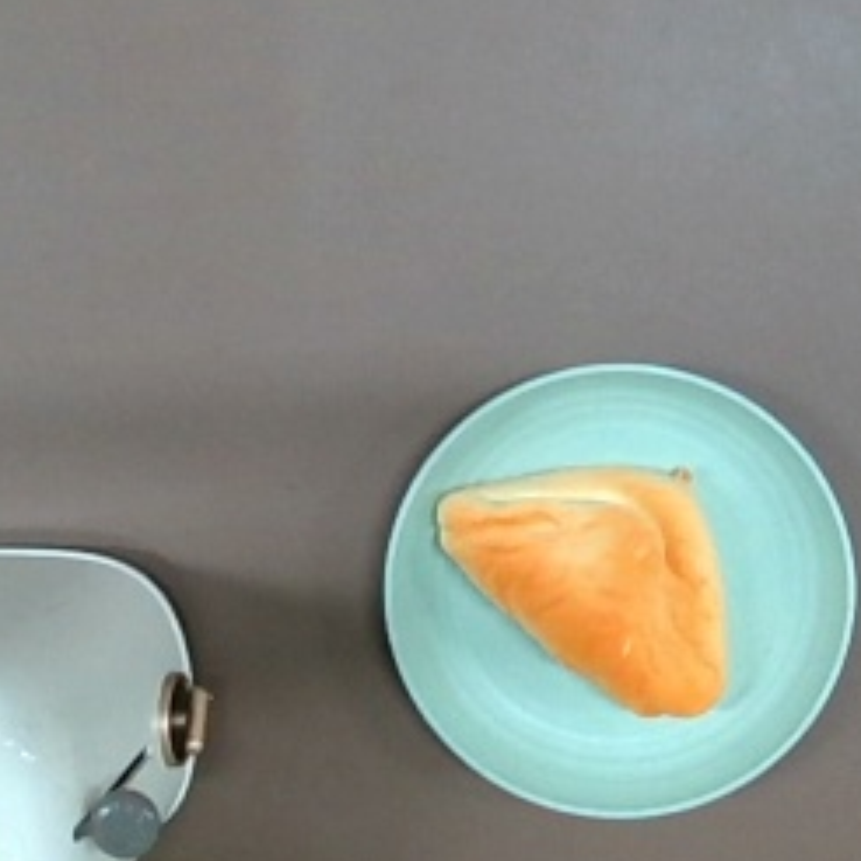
In this picture, the orange-crusted slice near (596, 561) is positioned, with respect to the toaster, to the right.
For the toaster versus the orange-crusted slice in the camera frame, the vertical direction is down.
